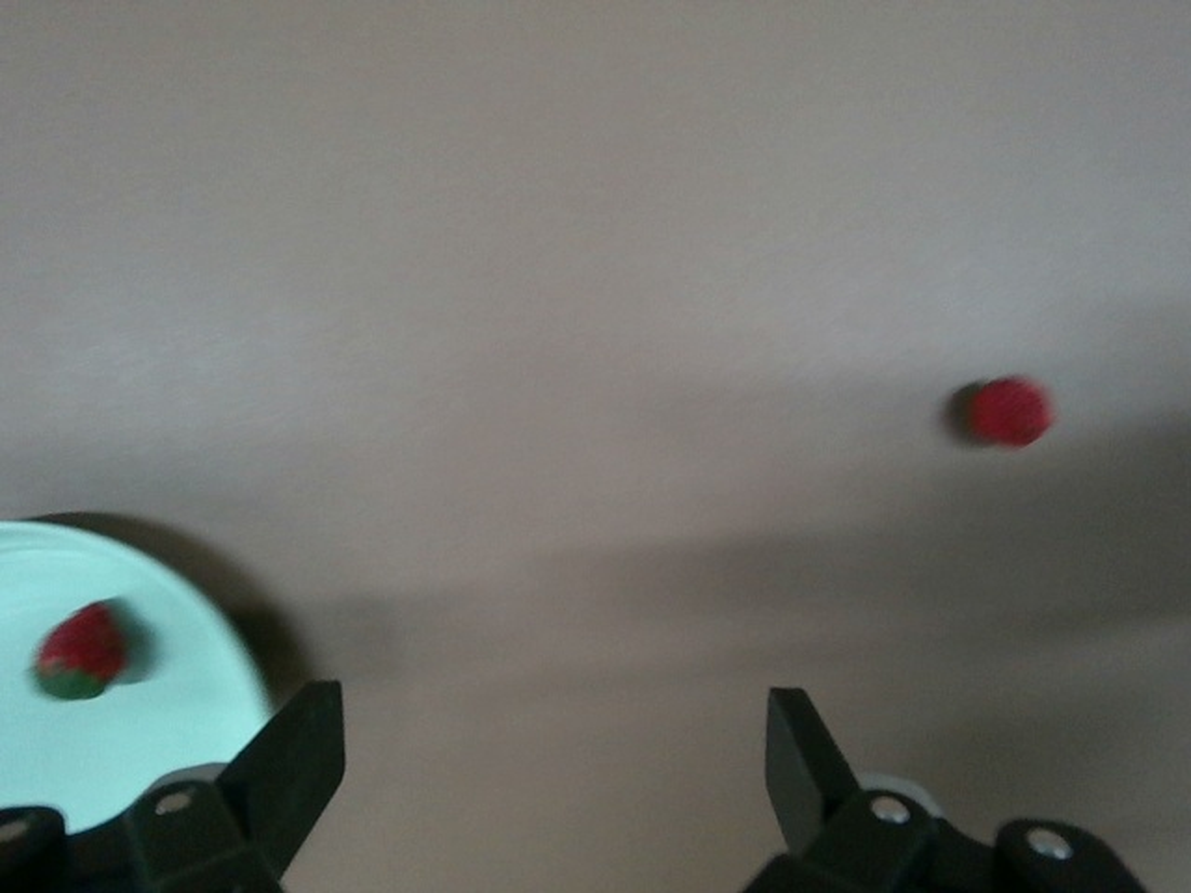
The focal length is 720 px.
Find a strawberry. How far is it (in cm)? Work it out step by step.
Pixel: (84, 652)
Edges: (63, 622), (99, 693)
Size in the image = sqrt((99 - 63)**2 + (693 - 622)**2) = 80 px
True size ~ 3.3 cm
Depth = focal length * true size / size in the image = 720 * 3.3 / 80 = 29.7 cm
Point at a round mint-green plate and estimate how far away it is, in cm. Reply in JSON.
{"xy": [188, 706], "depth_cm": 30.4}
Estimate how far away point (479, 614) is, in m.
0.32
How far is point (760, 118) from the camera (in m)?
0.31
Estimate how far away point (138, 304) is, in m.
0.30
